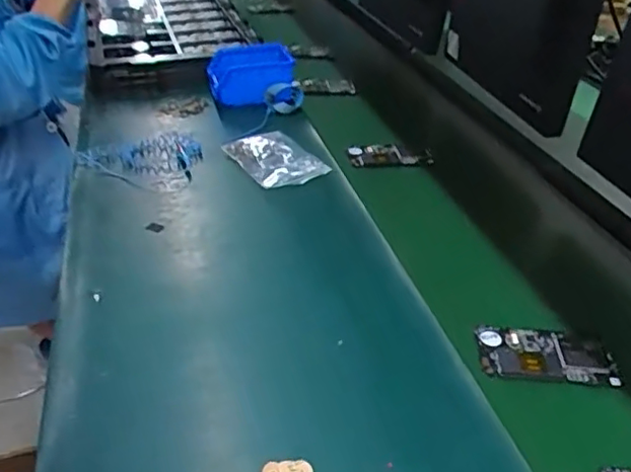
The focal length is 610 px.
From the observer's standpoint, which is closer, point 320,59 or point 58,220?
point 58,220

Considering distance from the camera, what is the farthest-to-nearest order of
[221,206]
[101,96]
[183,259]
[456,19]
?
[456,19] > [101,96] > [221,206] > [183,259]

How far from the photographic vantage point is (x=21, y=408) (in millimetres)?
1340

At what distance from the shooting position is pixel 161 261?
67.0cm

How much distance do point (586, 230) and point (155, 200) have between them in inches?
23.56

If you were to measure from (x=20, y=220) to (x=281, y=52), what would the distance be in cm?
54.1

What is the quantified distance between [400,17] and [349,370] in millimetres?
1013

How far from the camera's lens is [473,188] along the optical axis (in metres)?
1.22

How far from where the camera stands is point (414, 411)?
0.51 metres

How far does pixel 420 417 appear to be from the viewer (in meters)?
0.50

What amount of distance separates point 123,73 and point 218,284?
1.660 feet

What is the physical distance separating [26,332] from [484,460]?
128.5 cm

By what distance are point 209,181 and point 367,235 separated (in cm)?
26.6

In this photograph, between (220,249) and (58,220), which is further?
(58,220)

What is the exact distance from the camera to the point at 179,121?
985 millimetres

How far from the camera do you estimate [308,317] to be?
1.966 feet

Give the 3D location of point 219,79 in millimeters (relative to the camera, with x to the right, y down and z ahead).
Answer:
(-157, -257, 1004)

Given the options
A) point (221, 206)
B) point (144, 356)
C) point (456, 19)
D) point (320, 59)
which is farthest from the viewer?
point (320, 59)

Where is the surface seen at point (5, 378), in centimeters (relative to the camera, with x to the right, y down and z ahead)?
(-71.8, 33.0, 141.8)

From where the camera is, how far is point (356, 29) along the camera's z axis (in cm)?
130.2

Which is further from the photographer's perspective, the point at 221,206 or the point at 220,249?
the point at 221,206

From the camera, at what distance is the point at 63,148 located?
1.13 meters

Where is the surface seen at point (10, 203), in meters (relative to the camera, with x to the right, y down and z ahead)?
(-0.520, -0.056, 1.043)
